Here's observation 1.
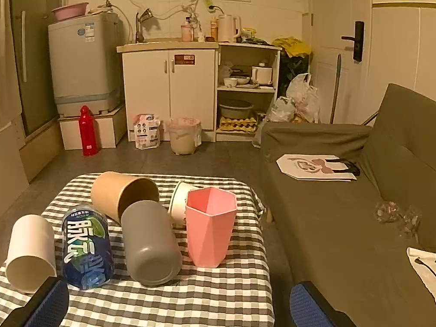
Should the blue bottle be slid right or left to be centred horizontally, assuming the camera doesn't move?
Right.
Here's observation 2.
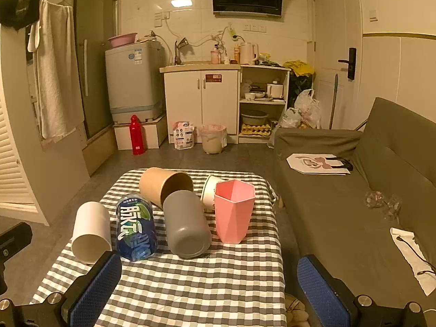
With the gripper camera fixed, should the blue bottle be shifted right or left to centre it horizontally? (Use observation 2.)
Right.
